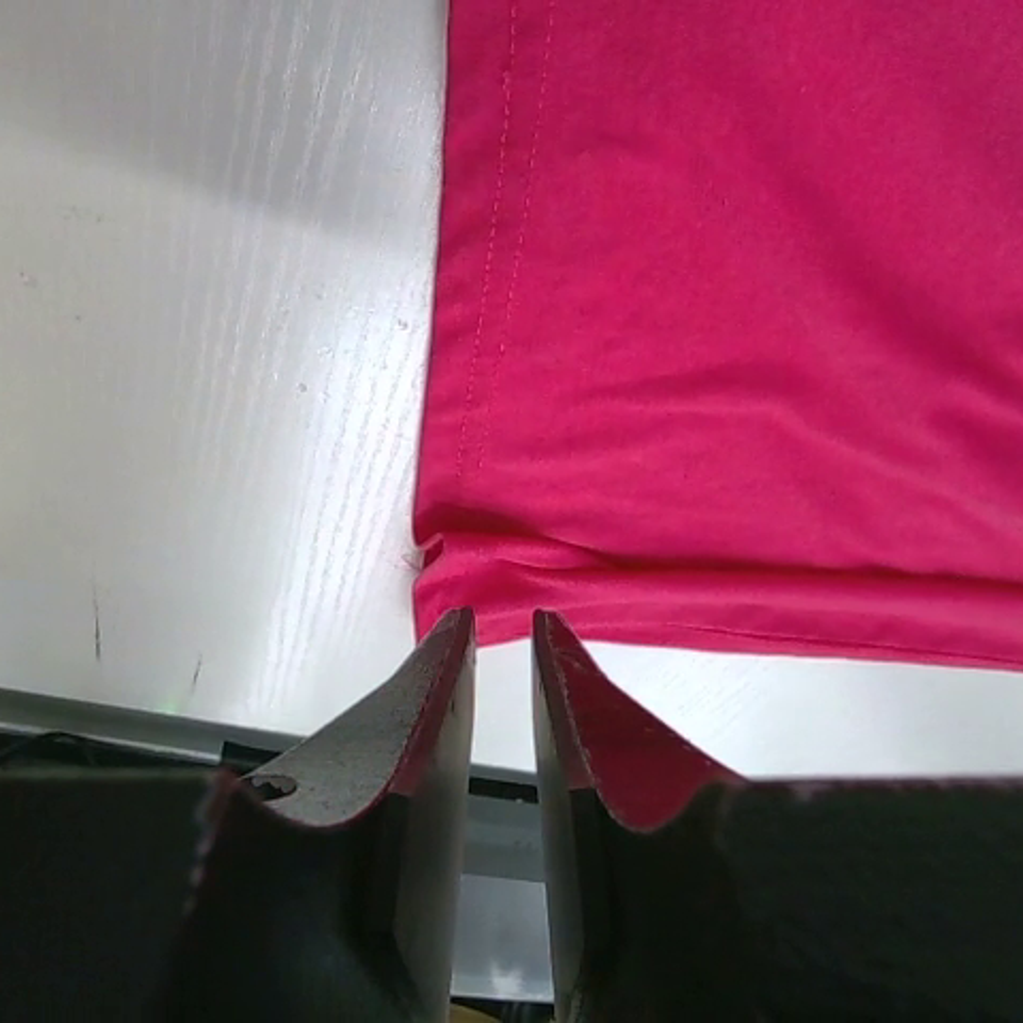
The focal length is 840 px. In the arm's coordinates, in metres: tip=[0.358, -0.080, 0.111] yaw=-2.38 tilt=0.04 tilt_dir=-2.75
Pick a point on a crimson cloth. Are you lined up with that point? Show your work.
Crimson cloth: at (810, 346)
Spot straight below the gripper: (491, 298)
Error right in the picture: about 0.082 m
Error up in the picture: about -0.012 m
Picture right, in the arm's axes = (cos(yaw), sin(yaw)) = (cos(-2.38), sin(-2.38)) = (-0.724, -0.690)
Picture up, in the arm's axes = (-sin(yaw), cos(yaw)) = (0.690, -0.724)
Move = error right * picture right + error up * picture up = 0.082 * (-0.724, -0.690) + (-0.012) * (0.690, -0.724) = (-0.068, -0.048) m
New position = tip + move = (0.358, -0.080) + (-0.068, -0.048) = (0.290, -0.128) m
Length of the move = sqrt((-0.068)^2 + (-0.048)^2) = 0.083 m
Lined up (within 0.02 m)? 0.083 >= 0.02, so no
